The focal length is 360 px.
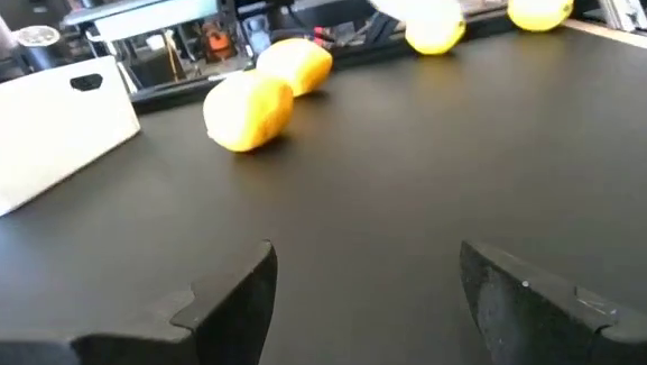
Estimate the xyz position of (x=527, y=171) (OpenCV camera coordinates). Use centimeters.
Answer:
(10.2, -0.6, 17.7)

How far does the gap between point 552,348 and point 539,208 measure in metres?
0.103

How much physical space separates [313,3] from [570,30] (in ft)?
1.631

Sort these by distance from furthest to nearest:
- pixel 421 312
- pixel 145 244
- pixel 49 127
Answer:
pixel 49 127 > pixel 145 244 > pixel 421 312

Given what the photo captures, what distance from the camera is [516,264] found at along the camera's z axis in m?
0.084

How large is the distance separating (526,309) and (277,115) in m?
0.238

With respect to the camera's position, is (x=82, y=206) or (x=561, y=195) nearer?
(x=561, y=195)

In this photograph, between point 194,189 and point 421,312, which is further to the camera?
point 194,189

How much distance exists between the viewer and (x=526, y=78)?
28.3cm

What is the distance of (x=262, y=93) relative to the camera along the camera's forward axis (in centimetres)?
27.5

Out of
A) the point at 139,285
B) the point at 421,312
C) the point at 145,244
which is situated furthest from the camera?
the point at 145,244

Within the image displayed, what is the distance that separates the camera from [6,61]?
132.87 inches

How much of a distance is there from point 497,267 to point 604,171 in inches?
4.82

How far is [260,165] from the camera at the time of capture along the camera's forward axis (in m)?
0.261

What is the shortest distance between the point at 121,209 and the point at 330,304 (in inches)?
7.34

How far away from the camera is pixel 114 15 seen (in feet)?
2.562

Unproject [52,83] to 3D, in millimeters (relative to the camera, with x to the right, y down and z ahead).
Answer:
(-315, -114, 432)

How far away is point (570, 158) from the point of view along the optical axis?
6.96 inches

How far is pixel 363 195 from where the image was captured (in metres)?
0.194

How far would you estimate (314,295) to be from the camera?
14.1cm

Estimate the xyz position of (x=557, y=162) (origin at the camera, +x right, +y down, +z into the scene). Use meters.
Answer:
(0.118, -0.010, 0.178)

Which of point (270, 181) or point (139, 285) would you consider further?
point (270, 181)

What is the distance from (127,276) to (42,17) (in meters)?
3.977
